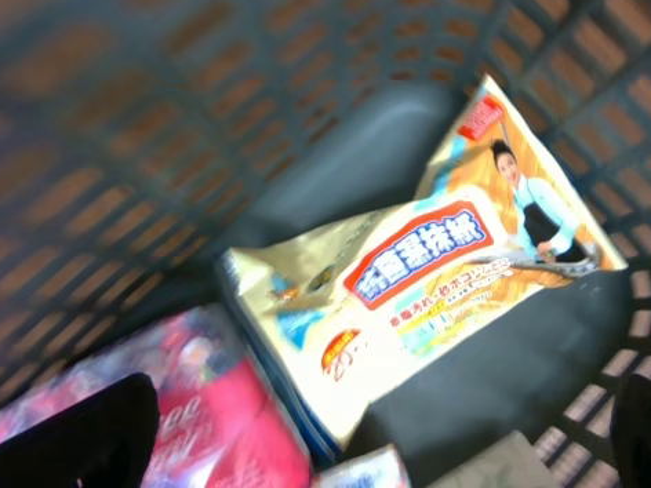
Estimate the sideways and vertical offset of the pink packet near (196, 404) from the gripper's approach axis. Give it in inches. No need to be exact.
4 to the left, then 4 down

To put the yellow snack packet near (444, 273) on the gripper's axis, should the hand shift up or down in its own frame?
down

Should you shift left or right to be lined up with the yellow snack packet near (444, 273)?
right

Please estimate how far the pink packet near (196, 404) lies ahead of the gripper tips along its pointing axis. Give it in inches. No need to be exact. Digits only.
4

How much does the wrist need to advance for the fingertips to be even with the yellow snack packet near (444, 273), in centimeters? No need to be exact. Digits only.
15

